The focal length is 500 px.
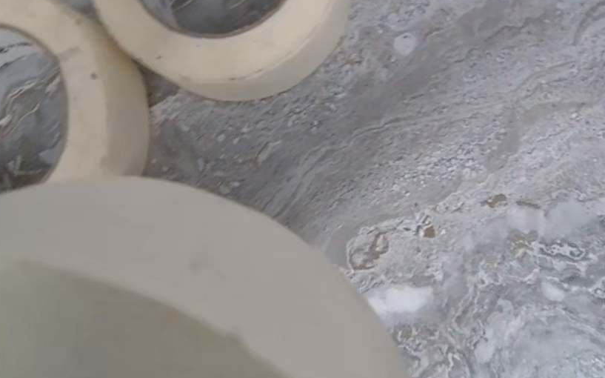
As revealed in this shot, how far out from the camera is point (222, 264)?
67 mm

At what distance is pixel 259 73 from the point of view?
0.210 m

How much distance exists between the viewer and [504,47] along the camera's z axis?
223 millimetres

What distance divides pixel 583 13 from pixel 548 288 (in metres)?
0.121

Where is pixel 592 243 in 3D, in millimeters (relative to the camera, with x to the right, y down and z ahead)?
(132, 23, 211)

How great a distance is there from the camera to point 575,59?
0.706 feet

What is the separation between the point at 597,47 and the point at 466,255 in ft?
0.359

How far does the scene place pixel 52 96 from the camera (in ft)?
0.884

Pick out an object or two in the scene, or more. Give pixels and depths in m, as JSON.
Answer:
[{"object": "held roll", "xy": [67, 284], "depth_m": 0.056}]

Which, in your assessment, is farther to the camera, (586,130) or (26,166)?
(26,166)

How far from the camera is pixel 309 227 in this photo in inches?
9.42

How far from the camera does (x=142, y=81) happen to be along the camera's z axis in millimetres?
259

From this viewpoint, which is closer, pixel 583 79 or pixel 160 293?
pixel 160 293

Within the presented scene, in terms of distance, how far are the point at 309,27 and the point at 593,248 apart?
6.14 inches

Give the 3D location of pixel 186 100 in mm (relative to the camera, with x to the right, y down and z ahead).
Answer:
(-55, -42, 255)

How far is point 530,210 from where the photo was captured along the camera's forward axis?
21.8 cm

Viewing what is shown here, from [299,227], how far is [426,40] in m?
0.104
